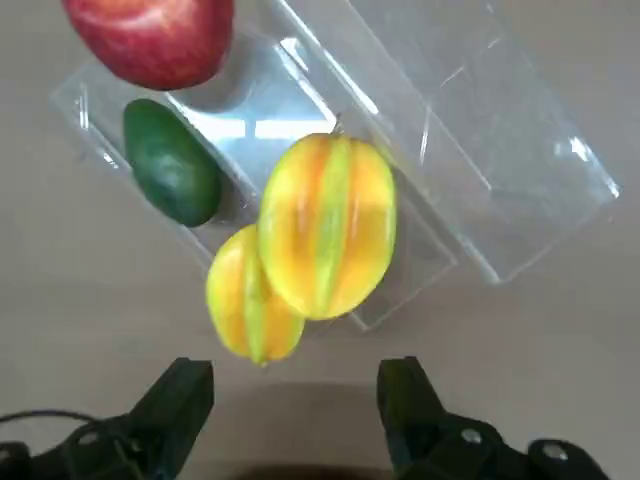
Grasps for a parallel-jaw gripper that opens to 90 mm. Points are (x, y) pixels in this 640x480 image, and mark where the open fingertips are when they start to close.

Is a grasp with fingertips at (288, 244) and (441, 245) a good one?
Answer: No

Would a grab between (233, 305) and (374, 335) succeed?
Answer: No

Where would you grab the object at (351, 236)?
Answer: [[250, 224], [404, 226]]

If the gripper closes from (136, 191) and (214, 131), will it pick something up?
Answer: Yes

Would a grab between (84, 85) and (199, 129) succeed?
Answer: No

